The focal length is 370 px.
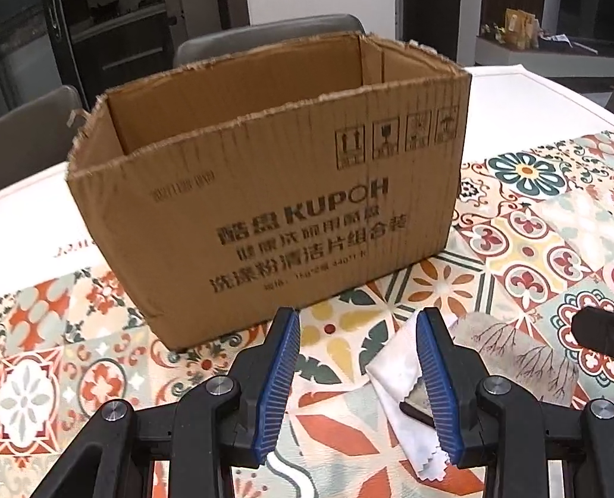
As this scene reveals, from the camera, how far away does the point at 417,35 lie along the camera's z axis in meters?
2.919

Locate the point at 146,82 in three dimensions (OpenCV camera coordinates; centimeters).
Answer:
(-13.2, -12.7, 24.9)

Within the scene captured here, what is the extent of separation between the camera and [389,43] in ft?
0.829

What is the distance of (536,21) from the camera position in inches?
70.09

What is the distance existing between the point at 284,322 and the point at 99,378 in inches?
8.52

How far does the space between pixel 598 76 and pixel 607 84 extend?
0.882 feet

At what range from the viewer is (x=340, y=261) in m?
0.243

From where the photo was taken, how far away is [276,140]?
16.9 centimetres

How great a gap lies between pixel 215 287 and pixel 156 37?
324.9 cm

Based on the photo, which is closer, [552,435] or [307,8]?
[552,435]

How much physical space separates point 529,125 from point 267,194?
439mm

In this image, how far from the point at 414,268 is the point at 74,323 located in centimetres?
30.2

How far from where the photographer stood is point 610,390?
6.82 inches

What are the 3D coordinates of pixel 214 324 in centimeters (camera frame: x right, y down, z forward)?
(-6.3, 5.1, 24.0)

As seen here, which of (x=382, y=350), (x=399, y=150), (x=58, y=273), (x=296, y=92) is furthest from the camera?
(x=58, y=273)

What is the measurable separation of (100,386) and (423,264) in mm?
274

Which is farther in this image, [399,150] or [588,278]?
[588,278]

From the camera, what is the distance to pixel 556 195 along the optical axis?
1.046 feet

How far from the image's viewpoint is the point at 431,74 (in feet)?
0.717

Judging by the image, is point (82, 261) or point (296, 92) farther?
point (82, 261)

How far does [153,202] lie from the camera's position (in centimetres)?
16.7

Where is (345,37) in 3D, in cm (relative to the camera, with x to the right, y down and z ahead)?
(2.9, -18.4, 27.9)

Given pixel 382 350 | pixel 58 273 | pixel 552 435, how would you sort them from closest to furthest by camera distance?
pixel 552 435, pixel 382 350, pixel 58 273
